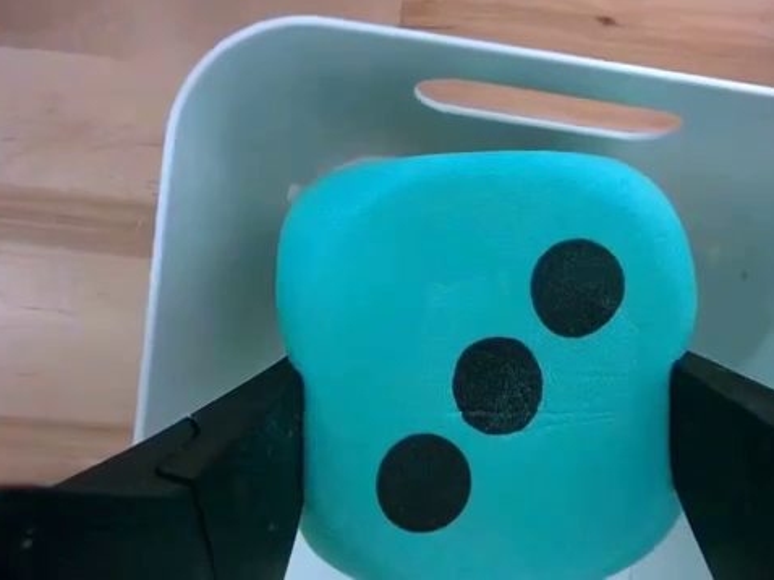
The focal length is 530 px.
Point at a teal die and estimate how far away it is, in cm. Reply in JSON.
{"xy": [486, 426], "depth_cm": 9.1}
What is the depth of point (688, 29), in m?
0.179
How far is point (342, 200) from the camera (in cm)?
9.0
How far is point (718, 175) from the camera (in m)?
0.121
